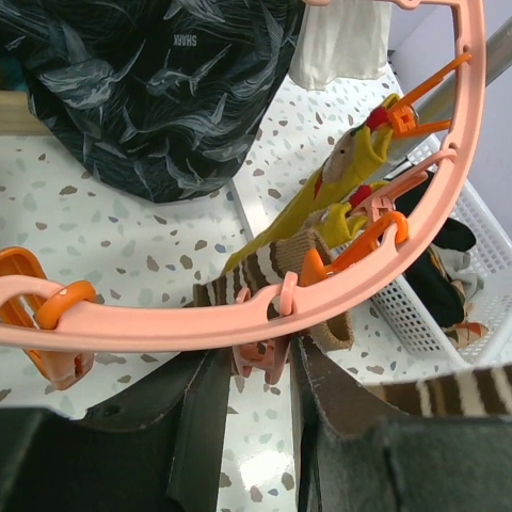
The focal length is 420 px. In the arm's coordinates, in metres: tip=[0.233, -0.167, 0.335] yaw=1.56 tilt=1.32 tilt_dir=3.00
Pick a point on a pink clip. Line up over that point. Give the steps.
Pink clip: at (260, 357)
Going straight down, the gripper lands at: (259, 328)
Gap right in the picture ≈ 0.002 m
Gap up in the picture ≈ -0.009 m
Picture right, in the arm's axes = (cos(yaw), sin(yaw)) = (cos(1.56), sin(1.56)) = (0.011, 1.000)
Picture up, in the arm's axes = (-sin(yaw), cos(yaw)) = (-1.000, 0.011)
Move = gap right × picture right + gap up × picture up = 0.002 × (0.011, 1.000) + (-0.009) × (-1.000, 0.011) = (0.009, 0.002) m
Target = tip + move = (0.233, -0.167) + (0.009, 0.002) = (0.242, -0.165) m
Distance to move = √(0.009² + 0.002²) = 0.009 m
Lined up before moving (within 0.02 m)? 0.009 < 0.02, so yes
